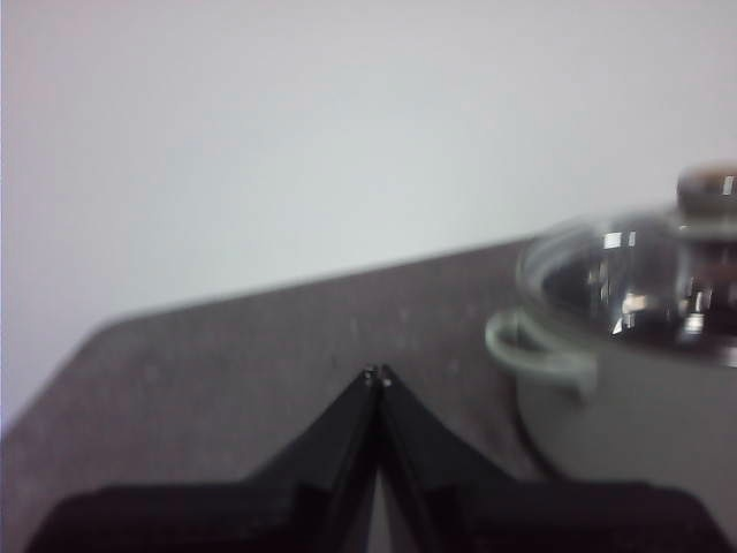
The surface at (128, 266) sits 77.7 centimeters from the camera.
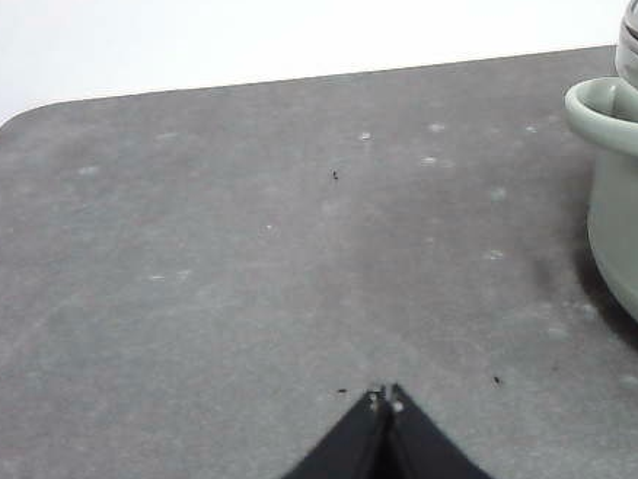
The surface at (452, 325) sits 34.3 centimeters from the camera.
